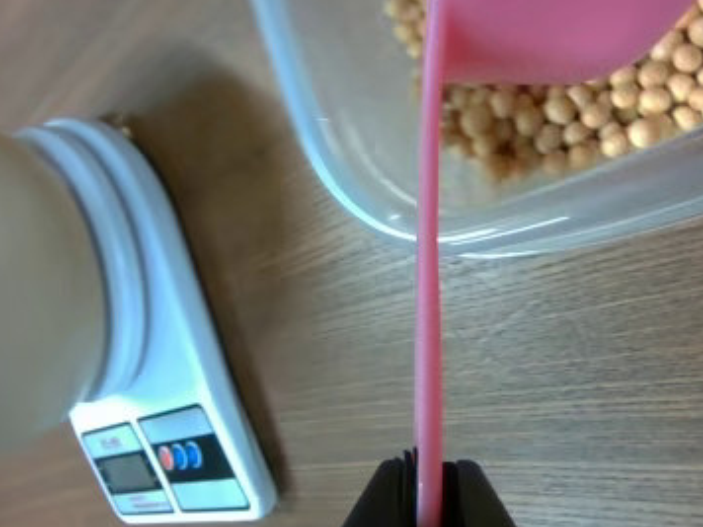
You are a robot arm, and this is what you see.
- more distant of point (123,526) / point (50,212): point (123,526)
- straight-line distance point (267,131) to point (50,212): 0.098m
- measured depth of point (470,289): 0.213m
